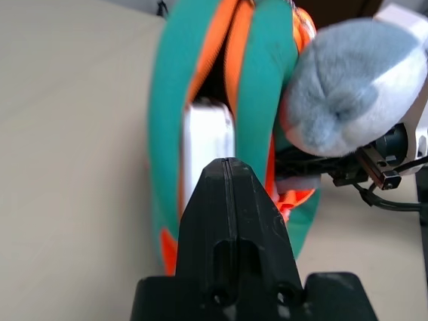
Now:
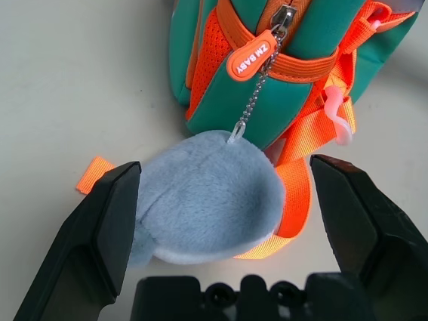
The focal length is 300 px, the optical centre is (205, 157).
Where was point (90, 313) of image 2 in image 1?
on the gripper
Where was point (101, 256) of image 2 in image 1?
on the gripper
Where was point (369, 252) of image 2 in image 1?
on the gripper
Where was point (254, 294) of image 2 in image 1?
on the gripper
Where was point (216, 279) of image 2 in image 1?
out of view
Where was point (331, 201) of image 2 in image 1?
on the gripper
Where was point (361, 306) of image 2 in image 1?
on the gripper
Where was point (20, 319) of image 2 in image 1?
on the gripper
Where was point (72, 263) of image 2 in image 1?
on the gripper
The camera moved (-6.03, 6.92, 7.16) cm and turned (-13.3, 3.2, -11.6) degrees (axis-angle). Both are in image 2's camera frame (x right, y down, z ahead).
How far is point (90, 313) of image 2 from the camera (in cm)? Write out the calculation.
In image 1: it moves with the camera, so can't triangulate
Depth ≈ 8.2 cm
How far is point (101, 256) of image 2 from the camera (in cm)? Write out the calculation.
In image 1: it moves with the camera, so can't triangulate
Depth ≈ 8.0 cm
